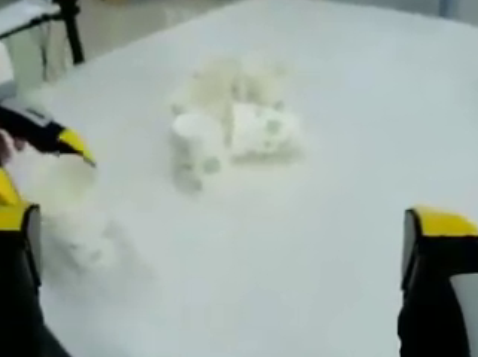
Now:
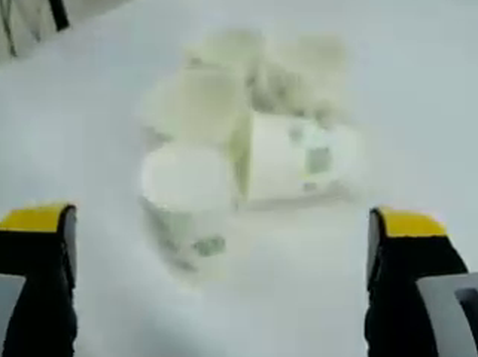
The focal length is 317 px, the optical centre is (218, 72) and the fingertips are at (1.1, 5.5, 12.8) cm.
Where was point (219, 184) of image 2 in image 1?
[216, 129]
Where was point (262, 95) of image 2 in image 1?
[241, 96]
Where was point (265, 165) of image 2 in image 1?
[242, 129]
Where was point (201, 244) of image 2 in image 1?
[207, 164]
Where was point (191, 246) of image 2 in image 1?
[201, 164]
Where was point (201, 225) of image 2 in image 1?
[207, 149]
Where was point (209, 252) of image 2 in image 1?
[211, 171]
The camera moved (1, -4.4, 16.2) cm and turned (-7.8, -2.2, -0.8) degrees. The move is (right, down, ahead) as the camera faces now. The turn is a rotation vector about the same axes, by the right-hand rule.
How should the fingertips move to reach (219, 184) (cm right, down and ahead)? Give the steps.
In image 1: (216, 129)
Lens distortion: small
Corrected for the turn = (216, 129) rotated by (7.8, 2.2, 0.8) degrees = (228, 85)
Parallax in y = 85 - 184 = -99 px
Pixels from centre = 85 - 72 = 13 px
Depth = (focal length · move down - pixels from centre · move ahead) / parallax = (317 · (-4.4) - 13 · 16.2) / (-99) = (-1394.8 - 210.6) / (-99) = -1605.4 / (-99) = 16.2 cm
Right of the camera ≈ 0.0 cm
Down from the camera ≈ 6.0 cm
From the fingertips = (right, down, depth) - fingertips = (0.0, 6.0, 16.2) - (1.1, 5.5, 12.8) = (-1.1, 0.5, 3.4) cm
Would closing now pinch that exact spot? no
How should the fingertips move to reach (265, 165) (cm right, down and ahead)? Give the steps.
In image 1: (242, 129)
Lens distortion: small
Corrected for the turn = (242, 129) rotated by (7.8, 2.2, 0.8) degrees = (253, 86)
Parallax in y = 86 - 165 = -79 px
Pixels from centre = 86 - 72 = 14 px
Depth = (focal length · move down - pixels from centre · move ahead) / parallax = (317 · (-4.4) - 14 · 16.2) / (-79) = (-1394.8 - 226.8) / (-79) = -1621.6 / (-79) = 20.5 cm
Right of the camera ≈ 3.2 cm
Down from the camera ≈ 6.3 cm
From the fingertips = (right, down, depth) - fingertips = (3.2, 6.3, 20.5) - (1.1, 5.5, 12.8) = (2.1, 0.8, 7.7) cm
Would closing now pinch that exact spot? no
